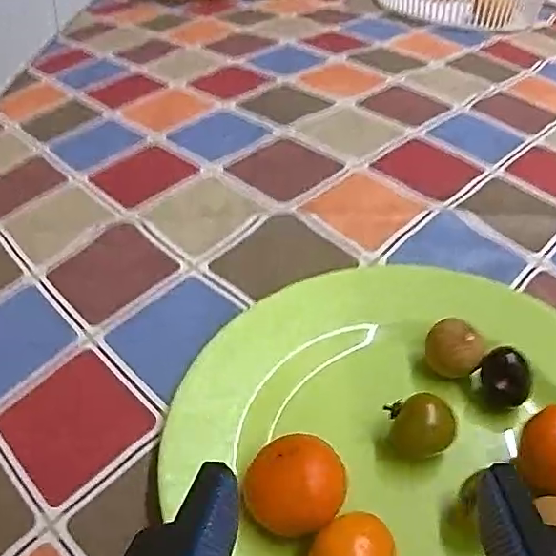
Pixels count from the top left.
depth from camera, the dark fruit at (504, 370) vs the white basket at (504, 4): closer
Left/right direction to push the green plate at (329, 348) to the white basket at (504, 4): right.
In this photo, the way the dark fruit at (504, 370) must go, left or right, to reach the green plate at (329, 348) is left.
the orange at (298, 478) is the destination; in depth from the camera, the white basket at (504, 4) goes closer
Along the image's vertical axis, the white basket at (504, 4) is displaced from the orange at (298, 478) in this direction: up.
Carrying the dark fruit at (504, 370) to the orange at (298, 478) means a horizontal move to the left in the frame.
